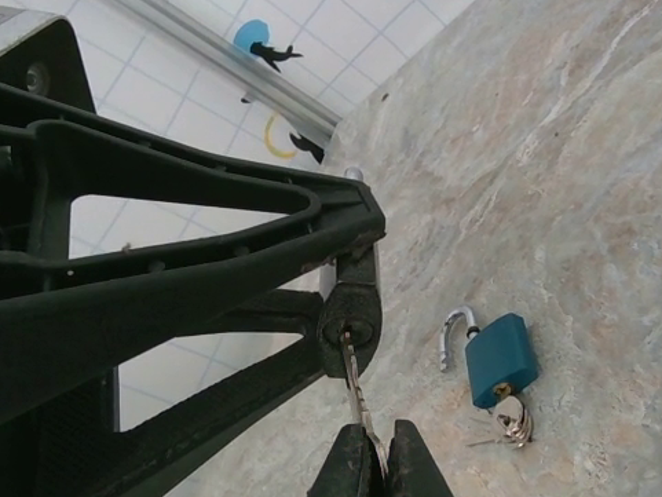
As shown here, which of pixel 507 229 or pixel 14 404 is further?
pixel 507 229

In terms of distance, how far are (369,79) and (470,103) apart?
0.34 meters

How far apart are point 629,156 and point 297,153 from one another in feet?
2.02

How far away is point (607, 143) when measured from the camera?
279 millimetres

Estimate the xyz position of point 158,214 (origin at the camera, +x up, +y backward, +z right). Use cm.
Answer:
(4.4, -70.4, -21.8)

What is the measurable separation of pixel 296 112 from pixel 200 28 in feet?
0.57

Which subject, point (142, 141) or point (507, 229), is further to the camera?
point (507, 229)

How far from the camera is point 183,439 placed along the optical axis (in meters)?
0.11

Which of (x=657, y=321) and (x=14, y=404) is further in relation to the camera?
(x=657, y=321)

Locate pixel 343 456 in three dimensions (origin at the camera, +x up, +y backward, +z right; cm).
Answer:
(-3.0, -7.8, 0.2)

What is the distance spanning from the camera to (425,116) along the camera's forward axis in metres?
0.52

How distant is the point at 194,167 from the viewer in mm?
108

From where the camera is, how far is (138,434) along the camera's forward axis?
11.0cm

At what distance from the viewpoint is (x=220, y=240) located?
0.307ft

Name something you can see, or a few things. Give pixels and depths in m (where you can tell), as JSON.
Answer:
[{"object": "thin silvery key", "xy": [358, 387]}, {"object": "blue padlock", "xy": [497, 360], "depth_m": 0.253}]

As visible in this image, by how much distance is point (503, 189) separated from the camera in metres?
0.34

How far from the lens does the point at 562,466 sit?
212mm

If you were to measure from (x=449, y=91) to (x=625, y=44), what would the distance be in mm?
205
